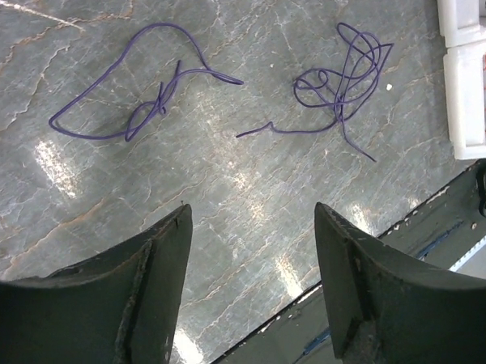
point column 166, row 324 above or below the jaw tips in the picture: below
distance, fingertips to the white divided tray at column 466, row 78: 290 millimetres
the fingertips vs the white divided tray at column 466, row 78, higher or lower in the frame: lower
